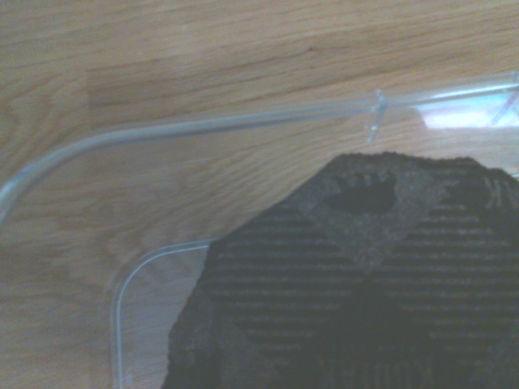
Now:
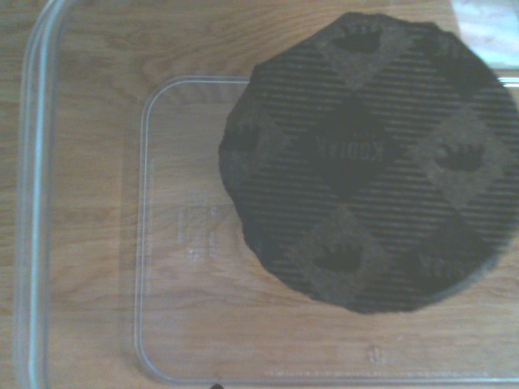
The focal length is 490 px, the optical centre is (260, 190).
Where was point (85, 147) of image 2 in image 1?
[39, 367]
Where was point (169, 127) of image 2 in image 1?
[147, 318]
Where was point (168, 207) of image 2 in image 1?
out of view
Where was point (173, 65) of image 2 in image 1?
[144, 236]
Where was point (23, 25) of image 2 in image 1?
out of view
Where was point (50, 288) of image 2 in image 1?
out of view
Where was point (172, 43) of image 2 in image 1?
[139, 210]
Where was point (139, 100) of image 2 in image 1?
[105, 289]
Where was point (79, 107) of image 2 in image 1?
[27, 313]
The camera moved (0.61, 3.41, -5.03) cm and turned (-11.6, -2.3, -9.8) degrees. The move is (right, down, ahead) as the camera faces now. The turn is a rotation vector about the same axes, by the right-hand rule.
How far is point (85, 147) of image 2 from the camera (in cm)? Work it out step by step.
In image 1: (39, 367)
Lens distortion: small
Corrected for the turn = (39, 367) rotated by (11.6, 2.3, 9.8) degrees = (54, 224)
Parallax in y = 224 − 147 = 77 px
Pixels from centre = 224 − 190 = 34 px
Depth = (focal length × move down − pixels from centre × move ahead) / parallax = (490 × 3.41 − 34 × (-5.03)) / 77 = (1670.9 − (-171.02)) / 77 = 1841.92 / 77 = 23.9 cm
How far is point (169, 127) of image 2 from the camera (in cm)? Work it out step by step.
In image 1: (147, 318)
Lens distortion: small
Corrected for the turn = (147, 318) rotated by (11.6, 2.3, 9.8) degrees = (159, 197)
Parallax in y = 197 − 127 = 70 px
Pixels from centre = 197 − 190 = 7 px
Depth = (focal length × move down − pixels from centre × move ahead) / parallax = (490 × 3.41 − 7 × (-5.03)) / 70 = (1670.9 − (-35.21)) / 70 = 1706.11 / 70 = 24.4 cm
